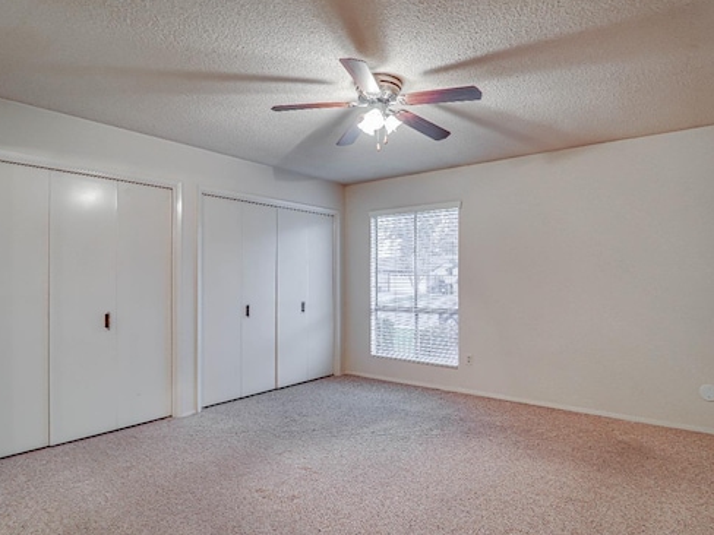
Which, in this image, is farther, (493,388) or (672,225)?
(493,388)

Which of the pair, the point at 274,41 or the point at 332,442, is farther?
the point at 332,442

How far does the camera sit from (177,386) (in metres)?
4.23

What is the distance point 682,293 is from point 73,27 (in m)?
4.40

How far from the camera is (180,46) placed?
8.19 feet

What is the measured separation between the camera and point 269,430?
3792mm

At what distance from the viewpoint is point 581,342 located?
13.4 ft

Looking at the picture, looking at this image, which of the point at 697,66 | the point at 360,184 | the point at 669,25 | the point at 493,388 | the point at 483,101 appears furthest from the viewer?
the point at 360,184

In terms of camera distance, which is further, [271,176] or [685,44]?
[271,176]

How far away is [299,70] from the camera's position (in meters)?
2.74

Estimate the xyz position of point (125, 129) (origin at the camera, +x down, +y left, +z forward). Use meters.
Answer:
(-1.13, 1.88, 3.92)

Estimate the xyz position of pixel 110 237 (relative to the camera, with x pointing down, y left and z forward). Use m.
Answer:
(-0.24, 1.96, 3.86)

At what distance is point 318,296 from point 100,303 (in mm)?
2421

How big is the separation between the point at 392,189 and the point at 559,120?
233cm

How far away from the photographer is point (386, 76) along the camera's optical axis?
2715 mm

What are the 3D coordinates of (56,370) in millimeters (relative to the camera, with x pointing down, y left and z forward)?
(760, 2201, 3571)

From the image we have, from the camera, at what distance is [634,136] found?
3.76m

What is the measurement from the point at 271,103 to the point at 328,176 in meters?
2.22

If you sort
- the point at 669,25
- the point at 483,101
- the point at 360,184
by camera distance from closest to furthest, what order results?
the point at 669,25
the point at 483,101
the point at 360,184

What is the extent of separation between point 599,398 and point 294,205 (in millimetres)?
3661

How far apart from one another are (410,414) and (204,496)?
6.46ft

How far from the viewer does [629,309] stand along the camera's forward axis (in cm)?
383

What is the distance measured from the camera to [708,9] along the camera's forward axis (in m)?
1.97
